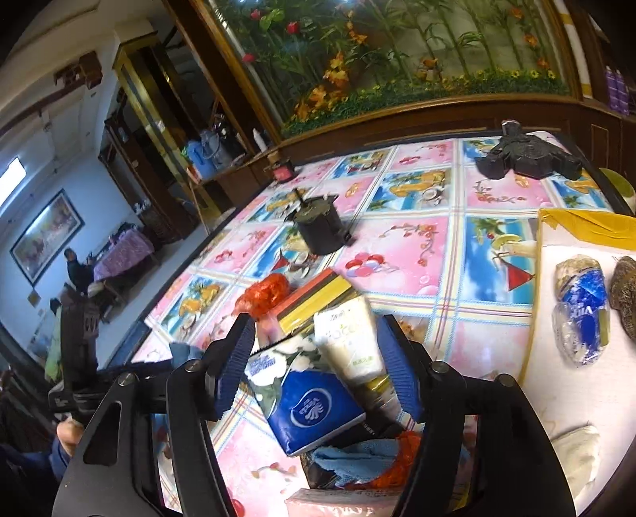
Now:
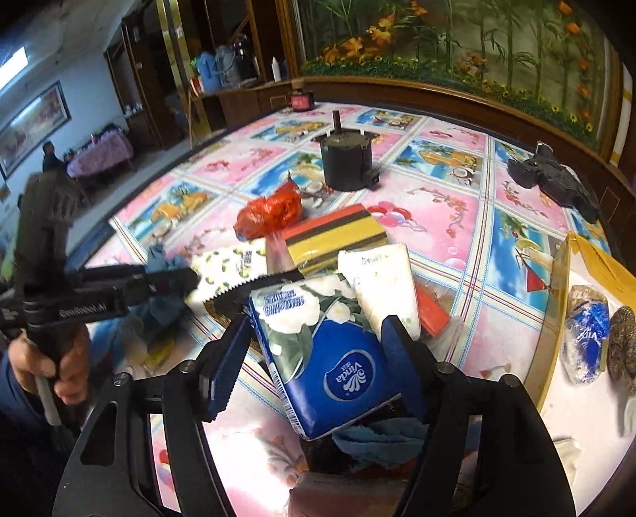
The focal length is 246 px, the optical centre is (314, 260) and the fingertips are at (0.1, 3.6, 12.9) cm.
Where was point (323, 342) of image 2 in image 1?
[289, 387]
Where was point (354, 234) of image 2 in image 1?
[327, 296]
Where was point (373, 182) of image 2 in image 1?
[345, 240]
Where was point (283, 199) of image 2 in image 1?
[268, 285]
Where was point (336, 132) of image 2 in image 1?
[302, 206]
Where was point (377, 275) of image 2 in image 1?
[343, 327]
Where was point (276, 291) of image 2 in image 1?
[257, 358]
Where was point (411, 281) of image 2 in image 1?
[370, 325]
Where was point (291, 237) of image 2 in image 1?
[280, 313]
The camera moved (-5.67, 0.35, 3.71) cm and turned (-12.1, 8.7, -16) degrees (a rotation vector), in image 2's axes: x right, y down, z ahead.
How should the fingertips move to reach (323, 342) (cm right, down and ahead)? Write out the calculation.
In image 1: (289, 387)
Lens distortion: too large to triangulate
Depth by eye ≈ 10.1 cm
Right of the camera = (x − centre x) × depth / focal length = (323 − 314) × 10.1 / 246 = 0.4 cm
Down from the camera = (y − centre y) × depth / focal length = (342 − 260) × 10.1 / 246 = 3.4 cm
From the fingertips = (right, down, depth) − fingertips = (0.4, 3.4, 10.1) − (0.1, 3.6, 12.9) = (0.3, -0.2, -2.8) cm
Between the fingers? maybe
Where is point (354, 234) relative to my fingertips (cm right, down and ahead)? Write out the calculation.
In image 1: (327, 296)
Lens distortion: small
With the camera's turn undone = (327, 296) rotated by (12.1, -8.7, 16) degrees = (287, 241)
Shift in x = 287 − 354 = -67 px
Pixels from centre = 287 − 314 = -27 px
Depth = (focal length × move right − pixels from centre × move ahead) / shift = (246 × (-5.67) − (-27) × 3.71) / (-67) = (-1394.82 − (-100.17)) / (-67) = -1294.65 / (-67) = 19.3 cm
Right of the camera = (x − centre x) × depth / focal length = (354 − 314) × 19.3 / 246 = 3.1 cm
Down from the camera = (y − centre y) × depth / focal length = (234 − 260) × 19.3 / 246 = -2.0 cm
From the fingertips = (right, down, depth) − fingertips = (3.1, -2.0, 19.3) − (0.1, 3.6, 12.9) = (3.0, -5.6, 6.4) cm
Between the fingers? no
